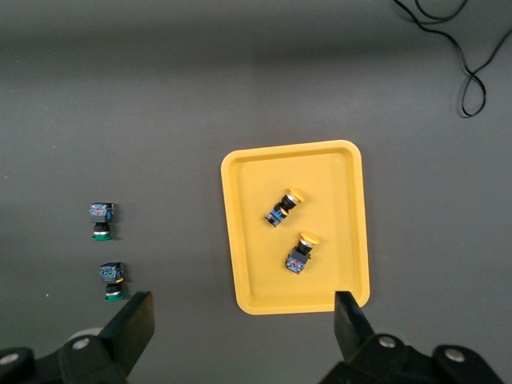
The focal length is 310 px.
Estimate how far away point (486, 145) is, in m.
0.569
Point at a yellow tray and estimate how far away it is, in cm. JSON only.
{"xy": [324, 170], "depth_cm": 60.6}
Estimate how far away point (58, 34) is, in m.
0.631
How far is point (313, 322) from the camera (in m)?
0.642
